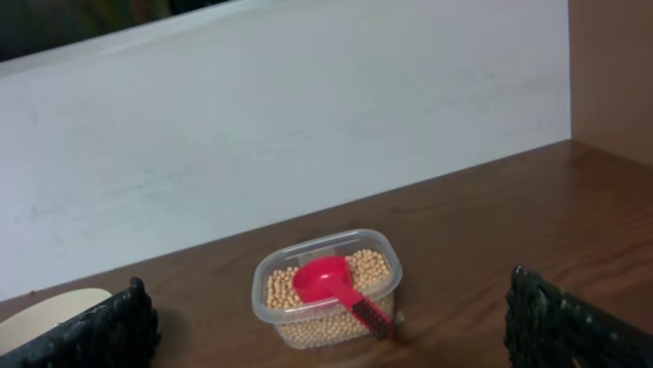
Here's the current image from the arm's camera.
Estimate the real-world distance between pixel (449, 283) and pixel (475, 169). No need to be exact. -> around 32 centimeters
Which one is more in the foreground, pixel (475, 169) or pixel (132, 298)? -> pixel (132, 298)
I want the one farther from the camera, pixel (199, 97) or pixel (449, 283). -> pixel (199, 97)
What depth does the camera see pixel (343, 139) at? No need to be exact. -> around 63 centimeters
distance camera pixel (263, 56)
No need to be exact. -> around 56 centimeters
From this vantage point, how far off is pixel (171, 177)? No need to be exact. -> around 60 centimeters
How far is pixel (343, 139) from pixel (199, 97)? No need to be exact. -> around 25 centimeters
